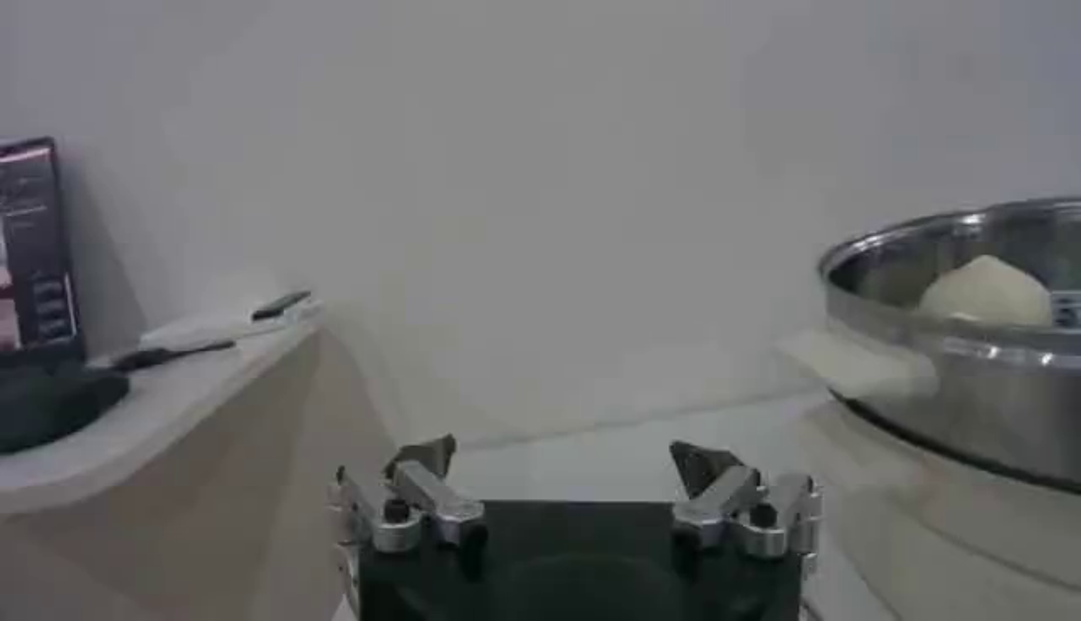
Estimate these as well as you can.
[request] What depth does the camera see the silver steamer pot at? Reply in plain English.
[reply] I'd estimate 10.0 inches.
